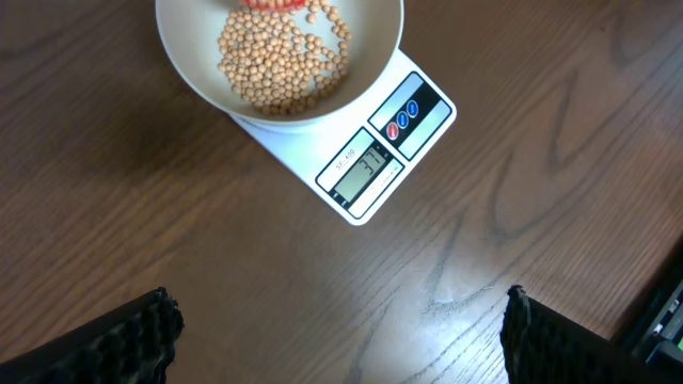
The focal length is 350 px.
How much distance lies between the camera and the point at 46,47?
31.6 centimetres

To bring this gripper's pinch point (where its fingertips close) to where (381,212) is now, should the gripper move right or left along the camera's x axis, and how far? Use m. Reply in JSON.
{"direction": "right", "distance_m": 0.037}

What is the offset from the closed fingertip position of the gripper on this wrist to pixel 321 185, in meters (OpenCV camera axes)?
(-0.018, -0.041, 0.214)

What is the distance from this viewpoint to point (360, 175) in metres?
0.32

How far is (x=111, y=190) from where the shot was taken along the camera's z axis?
312 mm

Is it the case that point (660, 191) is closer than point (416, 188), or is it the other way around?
point (416, 188)

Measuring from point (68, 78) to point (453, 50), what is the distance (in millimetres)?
369

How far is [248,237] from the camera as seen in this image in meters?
0.32

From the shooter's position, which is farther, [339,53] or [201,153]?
[201,153]

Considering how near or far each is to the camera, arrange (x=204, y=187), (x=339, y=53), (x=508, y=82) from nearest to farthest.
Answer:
(x=339, y=53) → (x=204, y=187) → (x=508, y=82)

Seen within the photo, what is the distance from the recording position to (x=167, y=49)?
22.3 cm

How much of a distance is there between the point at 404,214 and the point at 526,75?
0.20 m

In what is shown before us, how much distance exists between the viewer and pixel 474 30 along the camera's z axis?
35.6 cm

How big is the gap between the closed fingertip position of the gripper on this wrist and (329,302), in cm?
23.7

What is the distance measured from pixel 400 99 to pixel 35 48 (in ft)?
1.11

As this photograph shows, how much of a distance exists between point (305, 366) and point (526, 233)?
250 mm

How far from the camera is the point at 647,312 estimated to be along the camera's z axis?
0.35 meters

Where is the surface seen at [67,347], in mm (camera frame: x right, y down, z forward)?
(-50, 28, 63)

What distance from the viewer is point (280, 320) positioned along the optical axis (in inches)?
12.48

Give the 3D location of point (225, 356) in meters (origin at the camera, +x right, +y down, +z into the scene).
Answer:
(-0.106, 0.148, 0.310)

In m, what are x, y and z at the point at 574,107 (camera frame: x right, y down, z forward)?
(0.243, -0.090, 0.361)

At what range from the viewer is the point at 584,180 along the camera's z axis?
35.6 centimetres

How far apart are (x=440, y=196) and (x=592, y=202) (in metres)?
0.16

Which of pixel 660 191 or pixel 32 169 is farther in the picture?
pixel 660 191

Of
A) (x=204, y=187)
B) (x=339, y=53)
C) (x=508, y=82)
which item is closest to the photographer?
(x=339, y=53)

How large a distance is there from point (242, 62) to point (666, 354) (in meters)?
0.48

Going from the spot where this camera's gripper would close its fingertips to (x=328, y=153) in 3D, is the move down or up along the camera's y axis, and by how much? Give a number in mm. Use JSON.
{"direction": "up", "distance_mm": 69}
